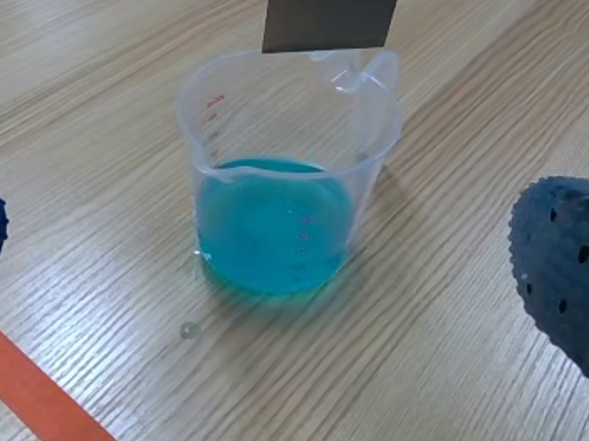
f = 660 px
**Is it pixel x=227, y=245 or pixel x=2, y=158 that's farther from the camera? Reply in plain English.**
Of pixel x=227, y=245 and pixel x=2, y=158, the one sitting further away is pixel x=2, y=158.

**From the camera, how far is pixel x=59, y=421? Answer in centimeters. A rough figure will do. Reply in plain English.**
The distance from the camera to pixel x=59, y=421 is 26 cm.

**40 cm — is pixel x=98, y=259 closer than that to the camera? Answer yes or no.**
Yes

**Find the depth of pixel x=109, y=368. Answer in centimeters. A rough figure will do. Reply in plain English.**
The camera's distance to pixel x=109, y=368 comes out to 28 cm.

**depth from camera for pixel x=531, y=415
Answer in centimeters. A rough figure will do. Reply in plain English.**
The range from the camera to pixel x=531, y=415 is 29 cm.

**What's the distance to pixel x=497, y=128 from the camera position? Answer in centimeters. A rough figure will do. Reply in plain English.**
Measured from the camera, pixel x=497, y=128 is 43 cm away.

